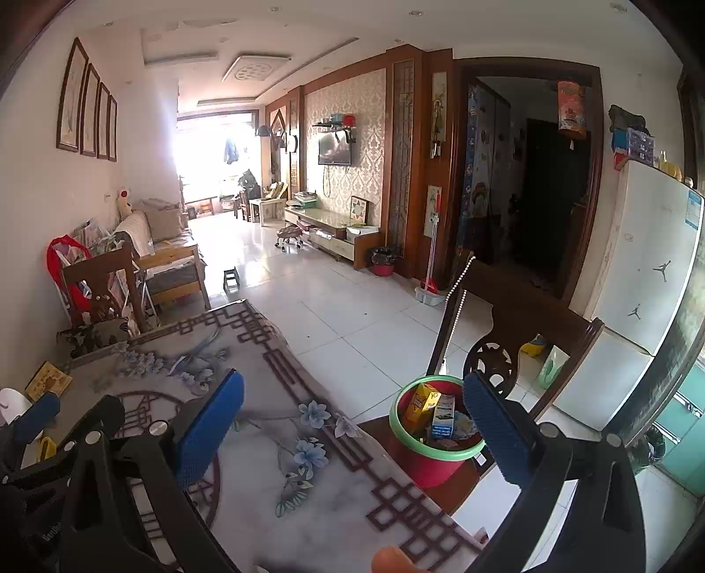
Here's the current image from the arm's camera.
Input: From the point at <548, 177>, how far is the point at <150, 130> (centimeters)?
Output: 522.9 centimeters.
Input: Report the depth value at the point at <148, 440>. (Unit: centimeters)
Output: 5.6 centimeters.
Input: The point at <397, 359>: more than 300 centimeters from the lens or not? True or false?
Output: False.
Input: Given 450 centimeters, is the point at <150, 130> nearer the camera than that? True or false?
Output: True.
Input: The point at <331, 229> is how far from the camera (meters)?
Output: 3.117 meters.
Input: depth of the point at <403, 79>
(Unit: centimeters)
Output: 195.9 centimeters.
